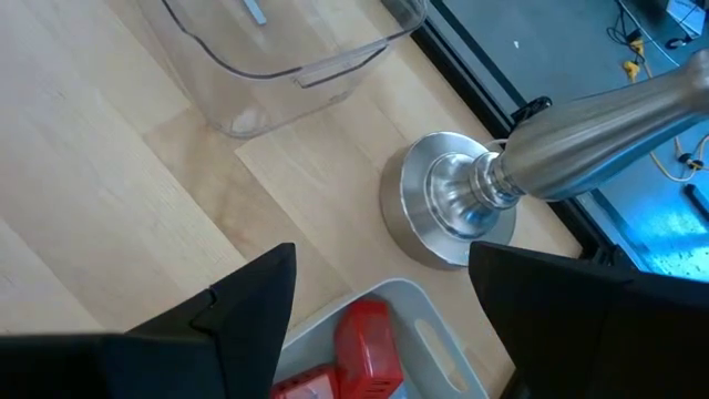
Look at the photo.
estimated 3D distance, point x=83, y=19 to the grey tray near x=427, y=323 - 341 mm
point x=459, y=22 range from camera - 1739 mm
nearer the camera, point x=441, y=122 or the grey tray near x=427, y=323 - The grey tray near x=427, y=323
depth to point x=421, y=247 - 302 mm
farther of point x=514, y=45 and point x=83, y=19 - Point x=514, y=45
point x=459, y=22 to point x=514, y=45 straight line - 352 mm
nearer item, point x=678, y=23 vs point x=337, y=180 - Point x=337, y=180
